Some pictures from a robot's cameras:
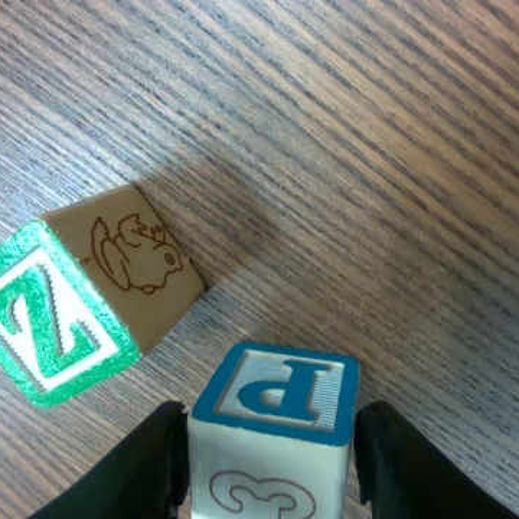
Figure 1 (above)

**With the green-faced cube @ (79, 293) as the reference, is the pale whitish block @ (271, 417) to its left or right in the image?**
Right

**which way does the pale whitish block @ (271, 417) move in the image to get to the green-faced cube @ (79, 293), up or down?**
Up

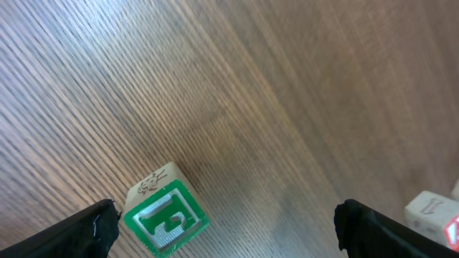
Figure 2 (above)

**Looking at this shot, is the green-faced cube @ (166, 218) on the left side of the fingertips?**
Yes

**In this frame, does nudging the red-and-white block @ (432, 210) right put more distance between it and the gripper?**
Yes

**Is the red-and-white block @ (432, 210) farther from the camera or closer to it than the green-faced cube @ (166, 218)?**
Farther

